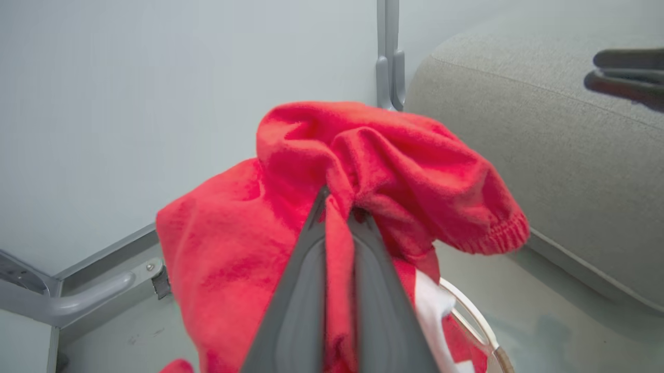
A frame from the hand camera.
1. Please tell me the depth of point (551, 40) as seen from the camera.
It's roughly 15.0 in from the lens.
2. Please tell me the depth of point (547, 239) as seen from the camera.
It's roughly 16.0 in from the lens.
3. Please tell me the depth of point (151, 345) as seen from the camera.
It's roughly 18.6 in from the lens.
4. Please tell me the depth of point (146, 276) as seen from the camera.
It's roughly 19.7 in from the lens.
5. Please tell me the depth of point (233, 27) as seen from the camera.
It's roughly 18.9 in from the lens.
